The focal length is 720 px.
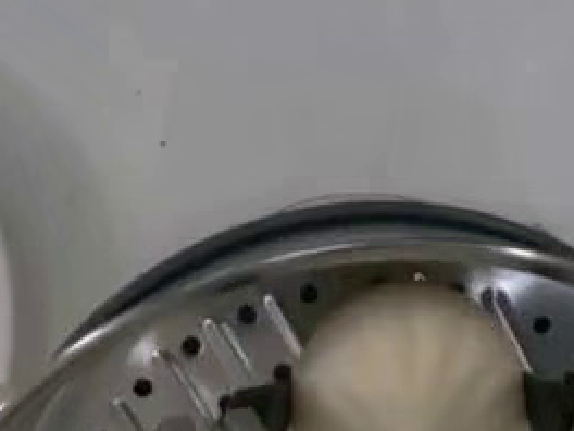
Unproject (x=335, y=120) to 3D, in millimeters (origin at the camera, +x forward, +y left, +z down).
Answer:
(397, -28, -51)

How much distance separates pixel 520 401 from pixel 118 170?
26.1 centimetres

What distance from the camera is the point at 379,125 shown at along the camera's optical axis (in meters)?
0.40

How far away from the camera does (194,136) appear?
40.3cm

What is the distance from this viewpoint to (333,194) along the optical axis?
401 mm

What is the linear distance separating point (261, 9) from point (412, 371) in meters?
0.24

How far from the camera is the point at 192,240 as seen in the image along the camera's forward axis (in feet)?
1.34

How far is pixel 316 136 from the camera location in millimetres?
399

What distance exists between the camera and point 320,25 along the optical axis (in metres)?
0.39

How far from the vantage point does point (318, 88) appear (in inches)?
15.56

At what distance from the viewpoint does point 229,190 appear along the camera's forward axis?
405mm

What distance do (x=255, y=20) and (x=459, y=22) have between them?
0.360 feet

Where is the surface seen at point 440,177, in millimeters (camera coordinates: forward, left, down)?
(396, -86, -21)

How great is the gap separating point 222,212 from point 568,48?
0.21m

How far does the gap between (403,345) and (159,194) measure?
0.703ft

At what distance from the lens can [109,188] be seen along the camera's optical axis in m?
0.41

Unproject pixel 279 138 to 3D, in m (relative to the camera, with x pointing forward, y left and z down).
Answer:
(0.400, 0.003, -0.042)

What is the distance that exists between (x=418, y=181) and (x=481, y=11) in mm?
98
